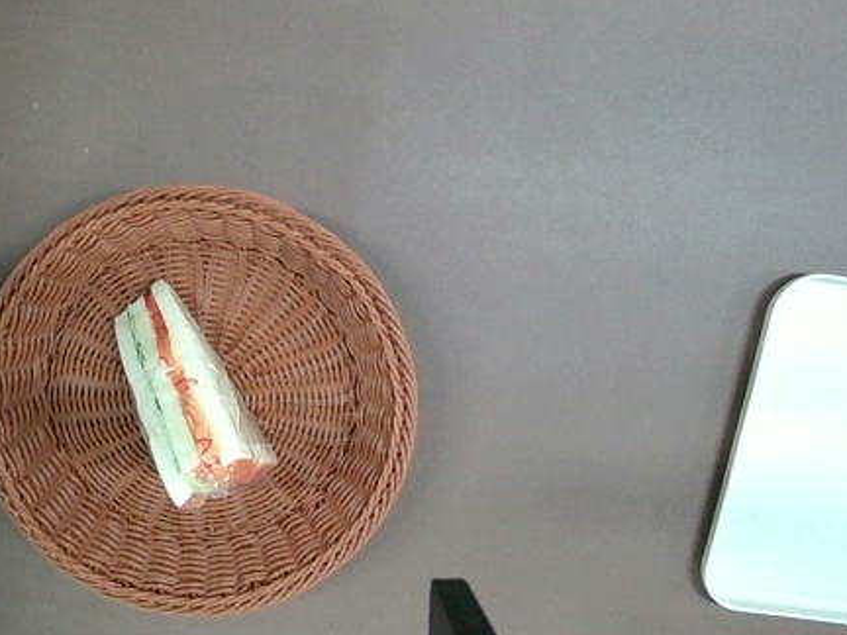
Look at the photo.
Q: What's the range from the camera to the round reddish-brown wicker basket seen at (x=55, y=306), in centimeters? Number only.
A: 51.5
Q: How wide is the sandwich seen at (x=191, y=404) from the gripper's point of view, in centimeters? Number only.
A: 6.1
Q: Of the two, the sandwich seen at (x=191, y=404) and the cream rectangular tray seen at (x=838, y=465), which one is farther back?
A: cream rectangular tray
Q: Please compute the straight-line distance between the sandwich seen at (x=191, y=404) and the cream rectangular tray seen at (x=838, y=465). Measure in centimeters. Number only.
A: 49.2
